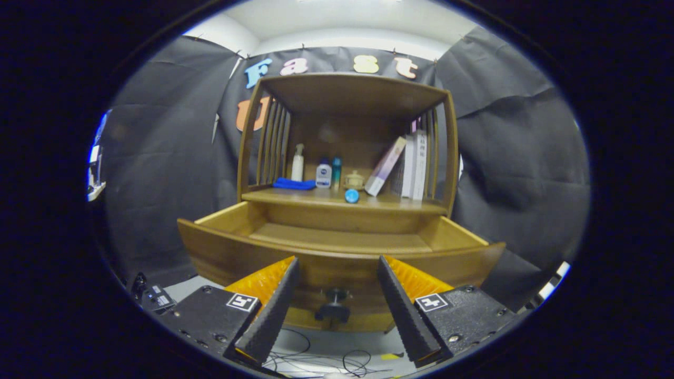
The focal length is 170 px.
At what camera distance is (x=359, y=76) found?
346mm

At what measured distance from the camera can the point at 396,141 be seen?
0.53 meters

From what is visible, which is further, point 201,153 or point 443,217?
point 201,153

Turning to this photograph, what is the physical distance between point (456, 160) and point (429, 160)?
0.477 feet

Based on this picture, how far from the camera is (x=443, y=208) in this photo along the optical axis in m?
0.38

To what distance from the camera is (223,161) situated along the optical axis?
964mm

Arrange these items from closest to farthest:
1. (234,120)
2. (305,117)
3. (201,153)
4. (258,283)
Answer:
(258,283)
(305,117)
(201,153)
(234,120)

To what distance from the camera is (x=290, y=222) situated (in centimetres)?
47.7

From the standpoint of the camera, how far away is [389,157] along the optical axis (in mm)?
528

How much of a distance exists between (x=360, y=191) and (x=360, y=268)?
506mm

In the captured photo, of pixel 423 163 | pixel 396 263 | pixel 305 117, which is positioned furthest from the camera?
pixel 305 117

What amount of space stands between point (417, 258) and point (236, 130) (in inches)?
50.07

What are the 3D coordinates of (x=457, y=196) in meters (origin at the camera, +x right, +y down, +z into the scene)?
(0.756, 0.030, 0.915)

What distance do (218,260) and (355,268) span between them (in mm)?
160

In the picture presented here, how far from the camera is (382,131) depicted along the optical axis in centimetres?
68.9

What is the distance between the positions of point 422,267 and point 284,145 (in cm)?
69.9

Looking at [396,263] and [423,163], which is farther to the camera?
[423,163]

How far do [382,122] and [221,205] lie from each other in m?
1.18

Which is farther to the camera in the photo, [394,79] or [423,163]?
[423,163]

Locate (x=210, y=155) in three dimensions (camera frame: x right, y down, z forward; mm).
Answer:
(-934, -304, 908)

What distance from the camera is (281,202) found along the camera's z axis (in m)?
0.37

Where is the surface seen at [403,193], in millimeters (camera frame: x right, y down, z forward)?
(210, 3, 557)

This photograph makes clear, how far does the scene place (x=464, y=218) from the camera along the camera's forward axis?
0.83m
